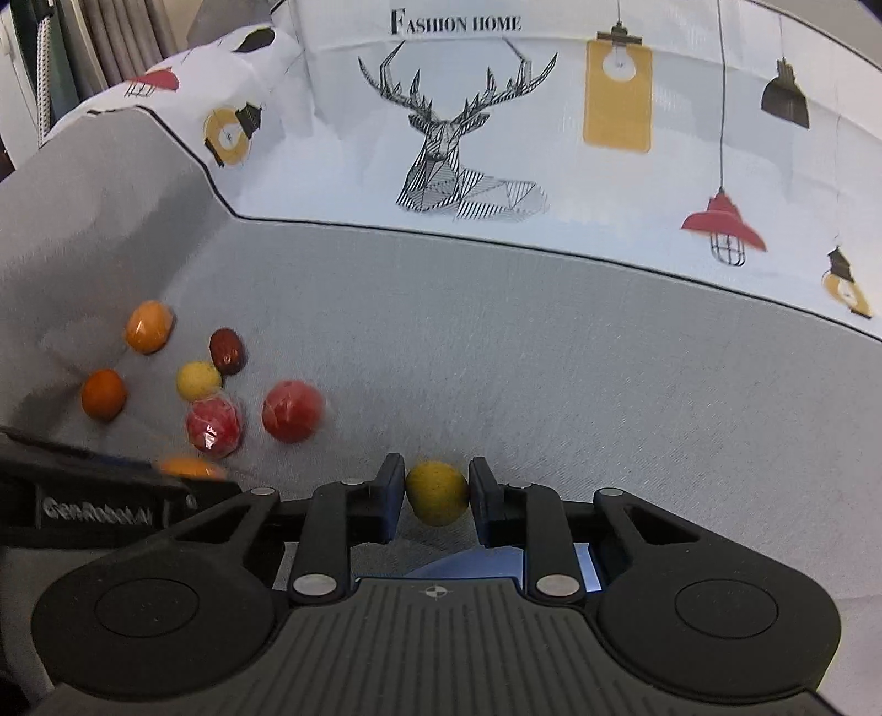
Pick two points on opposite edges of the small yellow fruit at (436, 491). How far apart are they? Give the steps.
Actual size ≈ 2.2 cm
Edge pixels: (436, 461), (436, 526)
Size in pixels = 526 - 461 = 65 px
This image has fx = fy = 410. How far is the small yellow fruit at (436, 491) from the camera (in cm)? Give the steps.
Depth = focal length * actual size / size in pixels = 410 * 2.2 / 65 = 13.9 cm
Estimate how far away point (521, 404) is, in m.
0.20
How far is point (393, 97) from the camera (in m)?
0.34
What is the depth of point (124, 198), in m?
0.22
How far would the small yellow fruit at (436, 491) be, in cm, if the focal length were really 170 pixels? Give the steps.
Depth = focal length * actual size / size in pixels = 170 * 2.2 / 65 = 5.8 cm
